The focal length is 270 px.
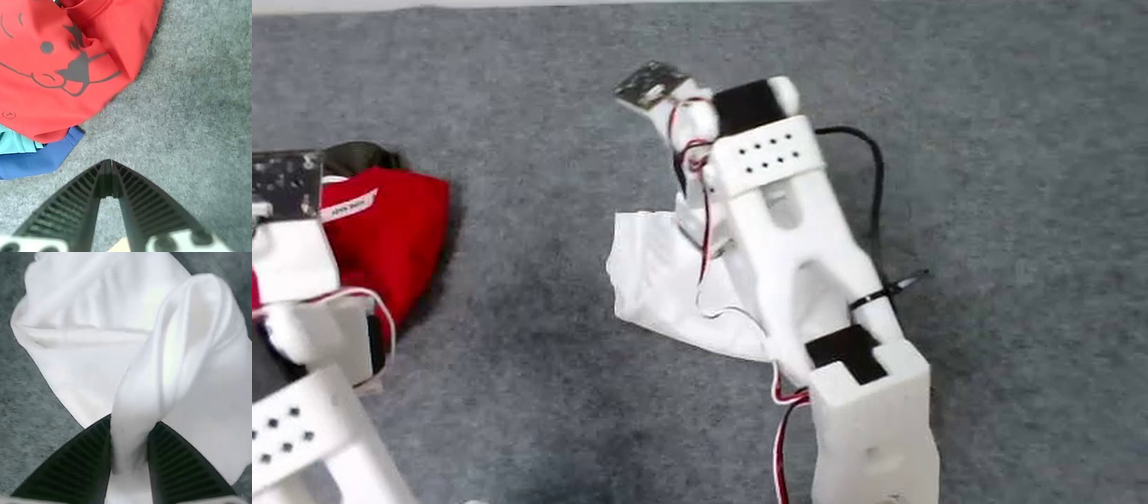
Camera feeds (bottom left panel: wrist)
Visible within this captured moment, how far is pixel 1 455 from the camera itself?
224 millimetres

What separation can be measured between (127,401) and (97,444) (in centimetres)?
3.0

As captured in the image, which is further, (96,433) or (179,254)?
(179,254)

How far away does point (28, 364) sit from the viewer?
19.3 centimetres

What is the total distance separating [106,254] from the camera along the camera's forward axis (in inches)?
6.13

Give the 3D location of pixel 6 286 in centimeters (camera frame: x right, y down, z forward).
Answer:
(-7.3, -5.6, 17.5)

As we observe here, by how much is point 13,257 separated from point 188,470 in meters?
0.155

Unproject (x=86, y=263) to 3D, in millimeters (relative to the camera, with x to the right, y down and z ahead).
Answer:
(-22, -65, 158)

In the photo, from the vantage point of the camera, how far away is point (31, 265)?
160 millimetres

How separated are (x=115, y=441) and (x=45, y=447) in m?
0.114

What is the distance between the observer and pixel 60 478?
8.8cm

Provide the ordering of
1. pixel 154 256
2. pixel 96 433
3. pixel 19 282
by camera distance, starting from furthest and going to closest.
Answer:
pixel 19 282 → pixel 154 256 → pixel 96 433

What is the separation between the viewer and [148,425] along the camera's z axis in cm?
12.9

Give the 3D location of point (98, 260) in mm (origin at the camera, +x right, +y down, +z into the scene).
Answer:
(-15, -67, 156)

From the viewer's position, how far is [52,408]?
20.5 centimetres

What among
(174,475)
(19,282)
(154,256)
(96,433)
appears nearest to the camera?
(174,475)

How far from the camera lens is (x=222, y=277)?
16.4cm

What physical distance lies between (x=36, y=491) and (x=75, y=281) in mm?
115

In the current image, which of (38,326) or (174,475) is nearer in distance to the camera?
(174,475)

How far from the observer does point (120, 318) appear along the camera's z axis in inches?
6.35

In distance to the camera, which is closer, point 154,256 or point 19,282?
point 154,256

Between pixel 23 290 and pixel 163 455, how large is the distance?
135mm

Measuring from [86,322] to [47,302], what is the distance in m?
0.024
